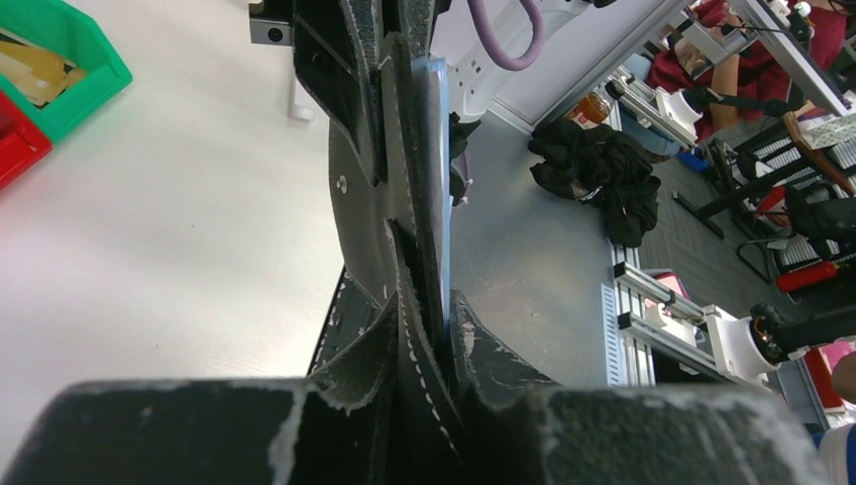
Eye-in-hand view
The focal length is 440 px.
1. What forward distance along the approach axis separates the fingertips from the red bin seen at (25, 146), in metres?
Estimated 0.24 metres.
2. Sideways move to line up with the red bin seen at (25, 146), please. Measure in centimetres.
That's 36 centimetres to the left.
